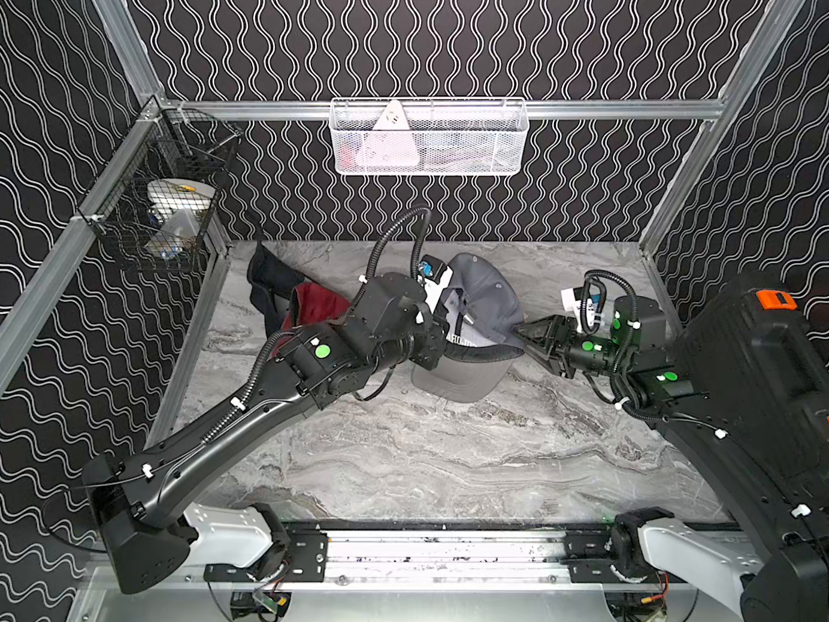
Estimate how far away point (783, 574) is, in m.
0.40
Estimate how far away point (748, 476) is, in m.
0.47
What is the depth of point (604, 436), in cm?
90.0
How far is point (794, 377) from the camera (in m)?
0.71
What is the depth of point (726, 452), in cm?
49.8
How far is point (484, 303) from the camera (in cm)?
75.4
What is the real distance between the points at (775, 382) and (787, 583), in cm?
42.0
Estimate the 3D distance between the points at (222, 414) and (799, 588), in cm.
54.2
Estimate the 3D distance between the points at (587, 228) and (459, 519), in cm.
82.8
